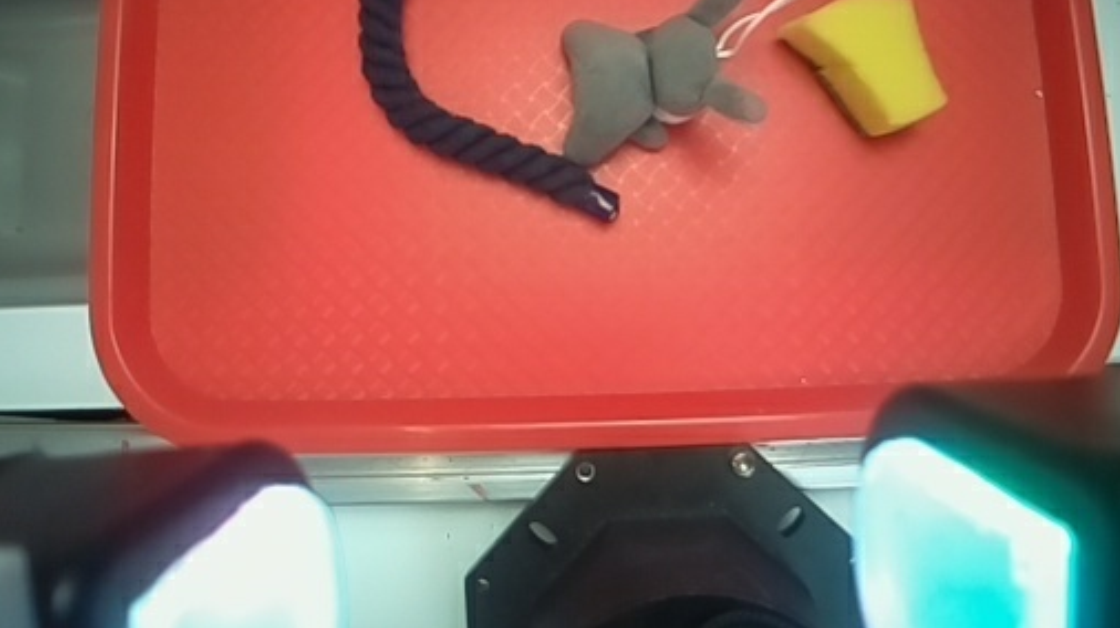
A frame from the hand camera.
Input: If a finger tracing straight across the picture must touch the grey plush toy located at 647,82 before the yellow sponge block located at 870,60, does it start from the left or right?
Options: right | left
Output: left
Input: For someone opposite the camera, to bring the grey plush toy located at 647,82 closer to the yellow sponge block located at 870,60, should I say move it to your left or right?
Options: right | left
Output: left
